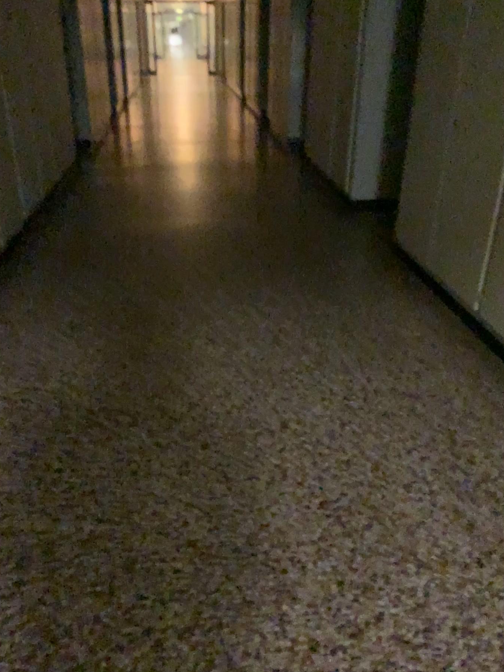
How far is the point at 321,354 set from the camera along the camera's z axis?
2.82 meters

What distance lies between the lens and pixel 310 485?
78.8 inches

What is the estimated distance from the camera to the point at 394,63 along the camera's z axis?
4.60 metres

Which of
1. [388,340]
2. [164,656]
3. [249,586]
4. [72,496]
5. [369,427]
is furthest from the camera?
[388,340]

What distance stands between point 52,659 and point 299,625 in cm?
62

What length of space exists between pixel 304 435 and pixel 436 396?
2.10 feet

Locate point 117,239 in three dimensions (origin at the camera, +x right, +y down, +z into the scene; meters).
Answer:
(-1.01, -0.72, 4.36)

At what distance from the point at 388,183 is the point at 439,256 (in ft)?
6.17

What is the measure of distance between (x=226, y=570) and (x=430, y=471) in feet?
2.70

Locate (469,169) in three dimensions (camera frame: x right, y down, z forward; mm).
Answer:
(1058, -807, 2852)

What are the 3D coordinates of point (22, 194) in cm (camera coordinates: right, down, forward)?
(-166, -102, 421)

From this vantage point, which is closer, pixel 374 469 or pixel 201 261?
pixel 374 469

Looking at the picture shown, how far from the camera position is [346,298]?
11.3 ft

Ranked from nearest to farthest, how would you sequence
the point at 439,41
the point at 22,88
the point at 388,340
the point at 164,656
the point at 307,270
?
1. the point at 164,656
2. the point at 388,340
3. the point at 439,41
4. the point at 307,270
5. the point at 22,88

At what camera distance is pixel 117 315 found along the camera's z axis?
319 cm

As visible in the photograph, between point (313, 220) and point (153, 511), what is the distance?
3457 mm

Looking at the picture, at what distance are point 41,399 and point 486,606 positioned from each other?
1.80 metres

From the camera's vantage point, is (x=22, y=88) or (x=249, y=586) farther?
(x=22, y=88)

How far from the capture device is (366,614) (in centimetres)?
155

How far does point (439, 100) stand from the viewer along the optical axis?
10.5 feet

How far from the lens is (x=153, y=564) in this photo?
1.69m

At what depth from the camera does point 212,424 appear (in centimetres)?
230

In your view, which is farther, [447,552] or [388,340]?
[388,340]
